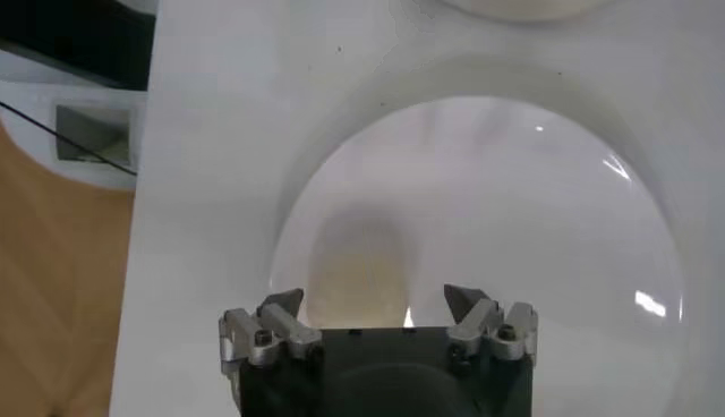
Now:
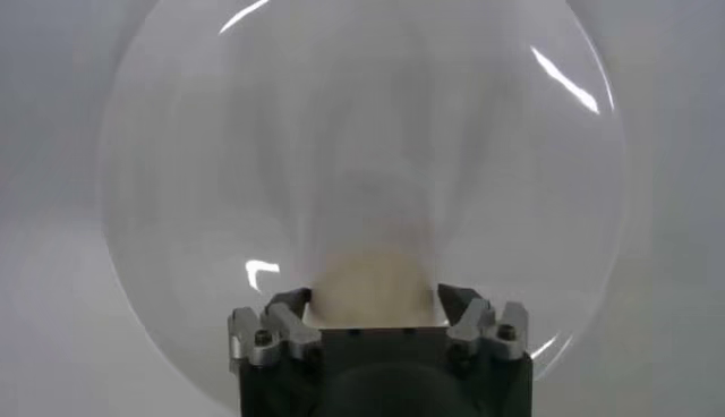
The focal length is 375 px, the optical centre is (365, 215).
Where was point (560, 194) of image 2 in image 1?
[620, 326]
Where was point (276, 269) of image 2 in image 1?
hidden
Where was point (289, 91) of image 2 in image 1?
[413, 219]
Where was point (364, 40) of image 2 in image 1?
[475, 187]
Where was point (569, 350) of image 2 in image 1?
out of view
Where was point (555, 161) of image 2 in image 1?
[618, 299]
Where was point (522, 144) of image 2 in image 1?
[592, 282]
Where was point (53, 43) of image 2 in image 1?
[247, 163]
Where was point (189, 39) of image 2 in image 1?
[349, 176]
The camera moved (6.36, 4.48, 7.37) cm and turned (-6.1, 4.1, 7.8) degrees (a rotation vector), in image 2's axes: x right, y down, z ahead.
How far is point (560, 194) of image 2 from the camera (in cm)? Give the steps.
Match in image 1: (620, 326)
Lens distortion: small
With the camera's turn undone = (620, 326) rotated by (6.1, -4.1, -7.8) degrees = (587, 249)
Disparity in y = 249 - 194 = 55 px
Pixels from centre = 249 - 215 = 34 px
Depth = (focal length · move down - pixels from centre · move ahead) / disparity = (375 · 4.48 - 34 · 7.37) / 55 = (1680 - 250.58) / 55 = 1429.42 / 55 = 26.0 cm
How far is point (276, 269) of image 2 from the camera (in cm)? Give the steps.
Match in image 1: hidden, so can't triangulate
Depth by eye ≈ 24.6 cm
